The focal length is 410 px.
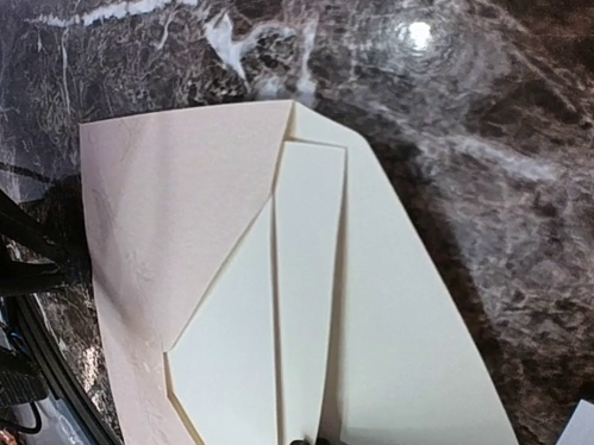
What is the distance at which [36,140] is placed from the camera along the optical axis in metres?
0.185

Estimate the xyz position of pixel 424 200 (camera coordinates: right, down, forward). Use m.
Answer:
(0.021, -0.004, 0.067)

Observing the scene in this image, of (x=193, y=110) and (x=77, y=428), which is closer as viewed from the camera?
(x=193, y=110)

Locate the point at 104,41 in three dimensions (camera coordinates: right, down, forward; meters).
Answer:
(-0.069, -0.066, 0.126)

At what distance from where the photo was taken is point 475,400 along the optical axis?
0.064 metres

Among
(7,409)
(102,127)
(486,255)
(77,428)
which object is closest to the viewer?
(486,255)

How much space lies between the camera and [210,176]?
0.320ft

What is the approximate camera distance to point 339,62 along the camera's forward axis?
0.237 feet

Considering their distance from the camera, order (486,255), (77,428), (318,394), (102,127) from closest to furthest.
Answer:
(486,255) < (318,394) < (102,127) < (77,428)

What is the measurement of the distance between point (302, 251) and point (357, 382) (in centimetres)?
2.9

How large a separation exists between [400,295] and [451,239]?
0.046 feet

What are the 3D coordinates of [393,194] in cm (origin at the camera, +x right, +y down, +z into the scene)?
(1.7, -0.5, 6.9)

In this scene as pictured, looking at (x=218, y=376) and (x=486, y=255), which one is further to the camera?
(x=218, y=376)

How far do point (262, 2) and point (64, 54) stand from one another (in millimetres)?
120

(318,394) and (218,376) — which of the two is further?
(218,376)

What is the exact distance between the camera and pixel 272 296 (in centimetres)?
9.0

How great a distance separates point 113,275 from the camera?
0.141 meters

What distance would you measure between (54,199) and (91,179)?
0.170 feet

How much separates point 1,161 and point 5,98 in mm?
49

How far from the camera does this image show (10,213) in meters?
0.138

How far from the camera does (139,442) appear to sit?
0.534 feet

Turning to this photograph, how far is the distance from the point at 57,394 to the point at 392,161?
0.997 ft

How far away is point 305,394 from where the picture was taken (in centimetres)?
8.9
